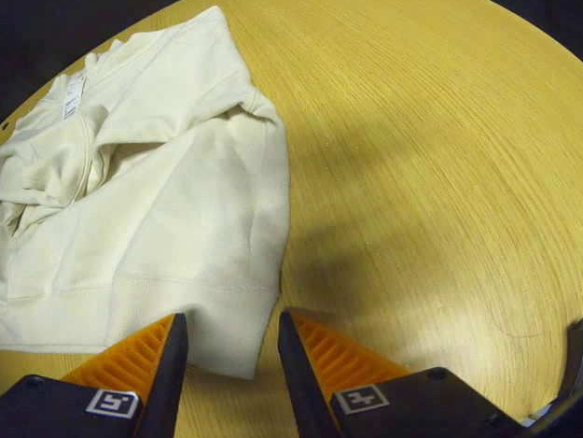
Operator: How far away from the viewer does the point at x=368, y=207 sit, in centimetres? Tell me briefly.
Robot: 16.9 centimeters, roughly.
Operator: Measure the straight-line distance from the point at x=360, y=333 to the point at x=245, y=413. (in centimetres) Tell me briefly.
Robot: Around 8.0 centimeters.
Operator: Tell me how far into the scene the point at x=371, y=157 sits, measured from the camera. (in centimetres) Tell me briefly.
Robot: 18.1 centimeters.
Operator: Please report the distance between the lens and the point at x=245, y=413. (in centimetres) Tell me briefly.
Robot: The depth is 13.5 centimeters.
